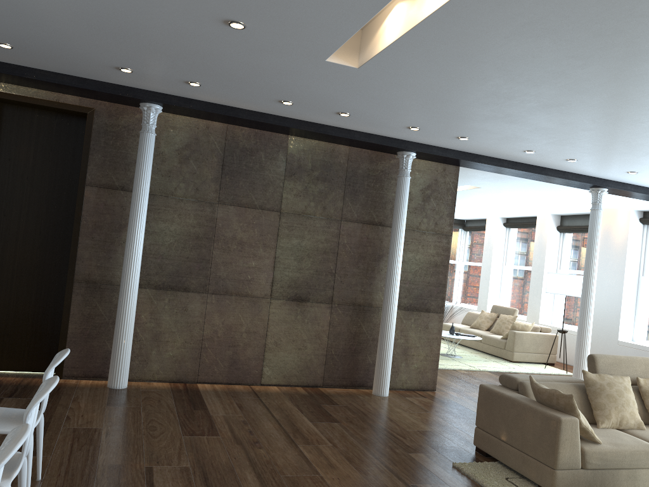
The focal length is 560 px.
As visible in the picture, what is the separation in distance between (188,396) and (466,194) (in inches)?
262

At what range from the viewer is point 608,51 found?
3461 mm

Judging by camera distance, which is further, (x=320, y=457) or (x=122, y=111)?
(x=122, y=111)

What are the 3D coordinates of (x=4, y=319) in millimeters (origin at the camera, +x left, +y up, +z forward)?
(3296, -781, 5794)

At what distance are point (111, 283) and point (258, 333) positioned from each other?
168 centimetres

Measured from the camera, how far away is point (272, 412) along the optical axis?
17.8 ft

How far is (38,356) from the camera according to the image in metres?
5.90

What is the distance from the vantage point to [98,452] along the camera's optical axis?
3.95 meters

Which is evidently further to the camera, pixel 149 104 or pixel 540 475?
pixel 149 104

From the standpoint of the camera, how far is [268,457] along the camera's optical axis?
4220mm

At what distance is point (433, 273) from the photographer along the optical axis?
23.4 ft

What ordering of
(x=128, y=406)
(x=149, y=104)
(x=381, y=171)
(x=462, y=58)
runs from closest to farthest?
(x=462, y=58), (x=128, y=406), (x=149, y=104), (x=381, y=171)

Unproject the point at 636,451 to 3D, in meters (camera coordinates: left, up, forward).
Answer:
(-2.36, -1.57, 4.25)

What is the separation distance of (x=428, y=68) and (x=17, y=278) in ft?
15.1

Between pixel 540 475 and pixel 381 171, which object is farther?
pixel 381 171

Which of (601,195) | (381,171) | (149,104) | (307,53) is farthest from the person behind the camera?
(601,195)

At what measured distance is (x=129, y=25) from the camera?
3.93 meters

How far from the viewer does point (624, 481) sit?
4.22m

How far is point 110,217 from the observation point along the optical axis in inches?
232

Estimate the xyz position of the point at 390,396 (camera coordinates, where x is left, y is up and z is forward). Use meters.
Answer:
(-0.78, -1.81, 6.66)

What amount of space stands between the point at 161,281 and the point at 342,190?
2332mm

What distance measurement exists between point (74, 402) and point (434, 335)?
13.9ft

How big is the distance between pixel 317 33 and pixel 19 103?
3.63 meters
